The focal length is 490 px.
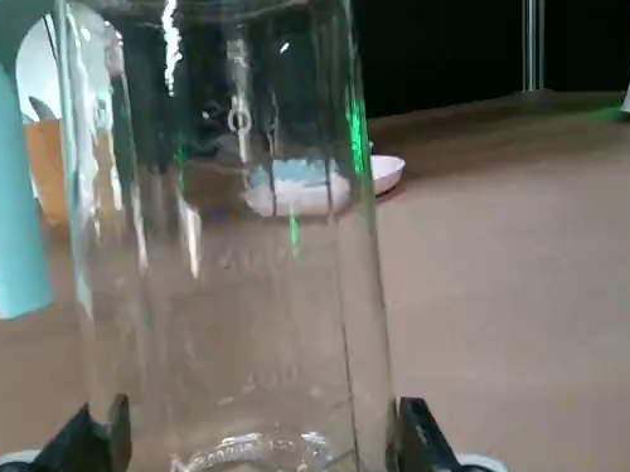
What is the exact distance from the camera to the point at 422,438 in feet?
0.373

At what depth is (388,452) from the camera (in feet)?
0.494

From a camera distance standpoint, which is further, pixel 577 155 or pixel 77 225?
pixel 577 155

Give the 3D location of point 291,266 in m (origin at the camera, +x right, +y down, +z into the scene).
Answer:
(-0.007, 0.009, 0.138)

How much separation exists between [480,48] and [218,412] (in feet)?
4.393

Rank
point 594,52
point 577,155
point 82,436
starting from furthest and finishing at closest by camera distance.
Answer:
point 594,52, point 577,155, point 82,436

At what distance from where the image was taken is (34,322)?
1.061 ft

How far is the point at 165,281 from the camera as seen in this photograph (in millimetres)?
129

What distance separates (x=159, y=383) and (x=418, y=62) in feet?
4.150

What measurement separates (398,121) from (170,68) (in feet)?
3.472

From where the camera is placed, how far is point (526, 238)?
34.8 centimetres

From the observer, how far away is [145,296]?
128 millimetres

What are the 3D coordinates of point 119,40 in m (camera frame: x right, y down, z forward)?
(-0.050, -0.050, 0.123)

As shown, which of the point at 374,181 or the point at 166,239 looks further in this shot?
the point at 374,181

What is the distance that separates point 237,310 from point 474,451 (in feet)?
0.325

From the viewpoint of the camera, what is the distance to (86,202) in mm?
127

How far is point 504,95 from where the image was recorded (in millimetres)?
1332

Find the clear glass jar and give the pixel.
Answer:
[228,228]
